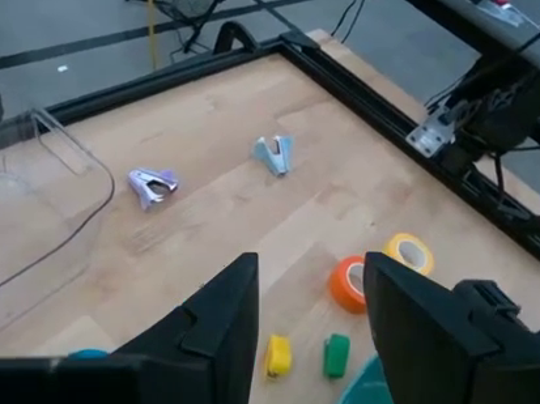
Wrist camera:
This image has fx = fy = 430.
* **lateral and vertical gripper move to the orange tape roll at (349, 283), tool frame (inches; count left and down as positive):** [-3, 8]
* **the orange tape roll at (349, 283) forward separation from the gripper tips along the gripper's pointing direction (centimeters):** 31
